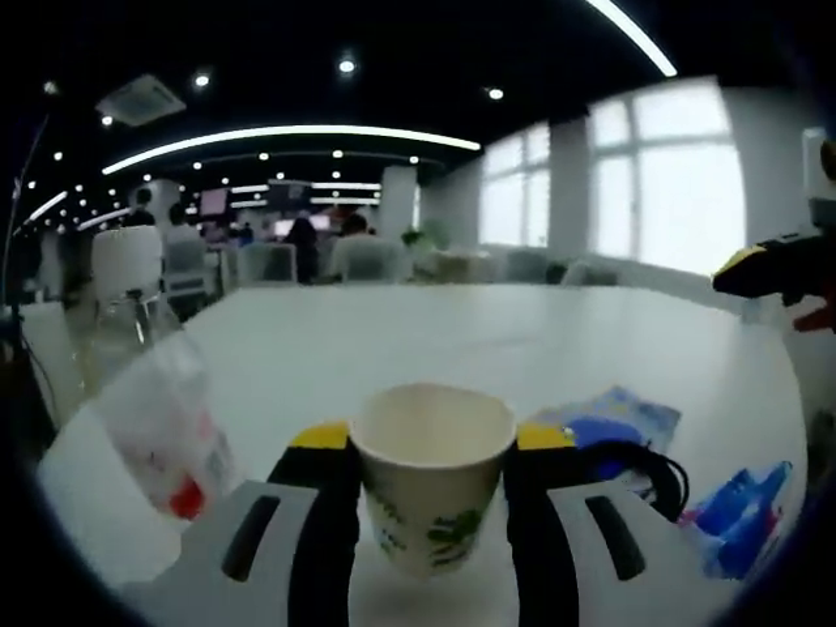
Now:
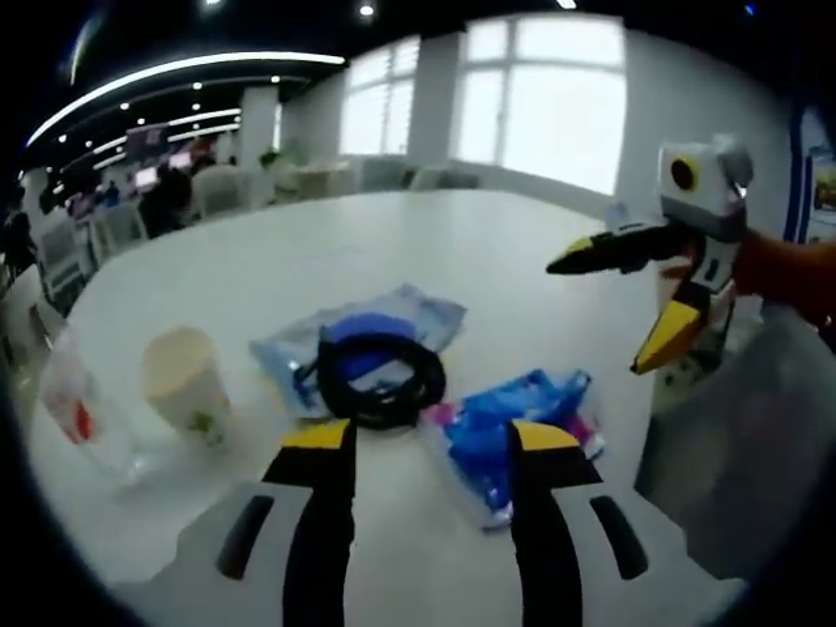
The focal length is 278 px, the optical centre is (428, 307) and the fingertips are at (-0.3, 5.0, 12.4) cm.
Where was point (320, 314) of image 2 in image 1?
[544, 413]
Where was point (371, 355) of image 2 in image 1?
[613, 462]
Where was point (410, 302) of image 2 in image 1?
[628, 406]
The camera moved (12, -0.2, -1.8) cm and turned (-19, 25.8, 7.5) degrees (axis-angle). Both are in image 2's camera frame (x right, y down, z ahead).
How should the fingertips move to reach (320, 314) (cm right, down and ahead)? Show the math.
In image 1: (544, 413)
Lens distortion: too large to triangulate
Depth ≈ 29.7 cm
Right of the camera ≈ -12.2 cm
Down from the camera ≈ 0.7 cm
Offset = (right, down, depth) − fingertips = (-12.2, 0.7, 29.7) − (-0.3, 5.0, 12.4) = (-11.9, -4.3, 17.3) cm
Between the fingers? no
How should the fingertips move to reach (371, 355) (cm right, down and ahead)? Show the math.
In image 1: (613, 462)
Lens distortion: too large to triangulate
Depth ≈ 25.7 cm
Right of the camera ≈ -5.4 cm
Down from the camera ≈ 4.6 cm
Offset = (right, down, depth) − fingertips = (-5.4, 4.6, 25.7) − (-0.3, 5.0, 12.4) = (-5.1, -0.4, 13.3) cm
Between the fingers? no
